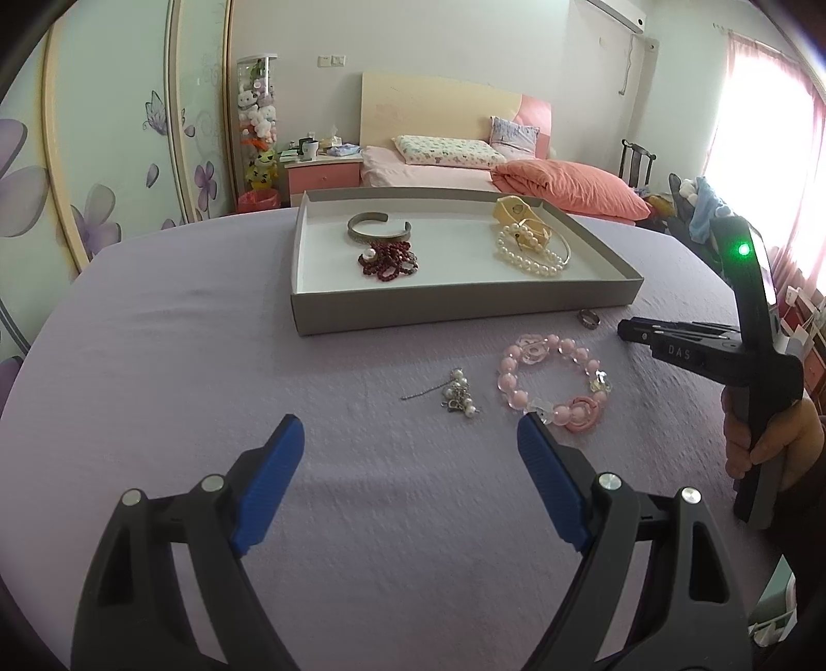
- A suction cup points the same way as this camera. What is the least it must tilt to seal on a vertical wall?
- 44°
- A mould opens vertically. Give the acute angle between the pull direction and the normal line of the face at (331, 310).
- 89°
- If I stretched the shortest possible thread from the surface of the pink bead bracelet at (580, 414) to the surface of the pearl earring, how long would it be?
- 19 mm
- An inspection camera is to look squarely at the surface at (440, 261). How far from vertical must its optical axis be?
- 1°
